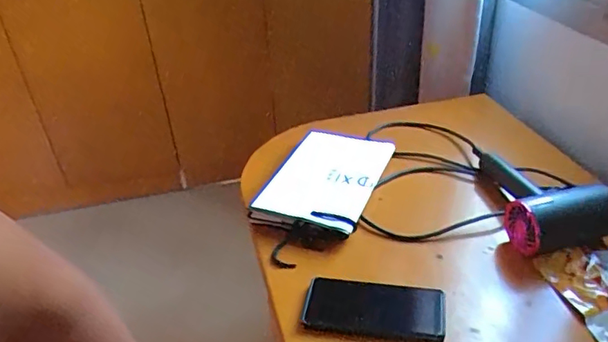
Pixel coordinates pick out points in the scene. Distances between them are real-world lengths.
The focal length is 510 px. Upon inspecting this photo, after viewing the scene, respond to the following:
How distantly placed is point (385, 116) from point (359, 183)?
0.224 meters

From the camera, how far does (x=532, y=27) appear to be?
1.003 meters

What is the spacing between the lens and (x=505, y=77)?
119.4 cm

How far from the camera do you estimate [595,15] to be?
81.9 cm

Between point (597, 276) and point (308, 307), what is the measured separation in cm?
34.3

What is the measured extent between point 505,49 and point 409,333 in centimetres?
79.5

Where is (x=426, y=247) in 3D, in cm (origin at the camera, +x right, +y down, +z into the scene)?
(16.2, 10.0, 65.9)

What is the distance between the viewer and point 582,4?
828 millimetres

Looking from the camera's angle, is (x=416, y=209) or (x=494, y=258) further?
(x=416, y=209)

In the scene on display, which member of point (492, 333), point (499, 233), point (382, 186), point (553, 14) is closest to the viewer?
point (492, 333)

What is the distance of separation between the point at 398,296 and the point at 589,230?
10.45 inches

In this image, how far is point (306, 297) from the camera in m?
0.603

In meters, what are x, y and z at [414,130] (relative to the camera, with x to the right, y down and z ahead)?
(0.196, -0.071, 0.887)

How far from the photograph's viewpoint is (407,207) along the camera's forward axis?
0.745m

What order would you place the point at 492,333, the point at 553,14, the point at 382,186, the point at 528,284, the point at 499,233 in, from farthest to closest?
the point at 553,14, the point at 382,186, the point at 499,233, the point at 528,284, the point at 492,333

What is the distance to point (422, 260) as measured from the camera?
0.649 m

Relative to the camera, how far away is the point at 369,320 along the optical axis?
0.568 metres

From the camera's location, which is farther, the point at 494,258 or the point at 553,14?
the point at 553,14

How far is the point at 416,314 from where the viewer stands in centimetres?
56.0

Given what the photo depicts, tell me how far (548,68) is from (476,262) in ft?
2.098

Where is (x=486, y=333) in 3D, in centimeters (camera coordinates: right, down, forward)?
(20.1, 17.9, 54.4)

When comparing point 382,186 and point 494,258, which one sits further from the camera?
point 382,186

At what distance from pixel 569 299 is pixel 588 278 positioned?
4.1cm
